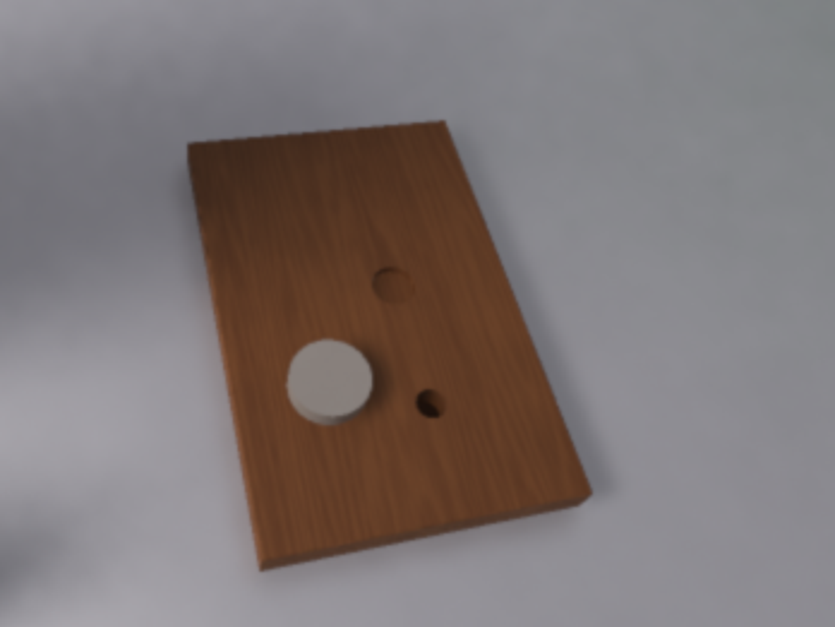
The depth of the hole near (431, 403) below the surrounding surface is 10mm.
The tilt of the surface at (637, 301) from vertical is 90 degrees.
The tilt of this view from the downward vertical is 33 degrees.
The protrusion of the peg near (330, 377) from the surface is 7mm.
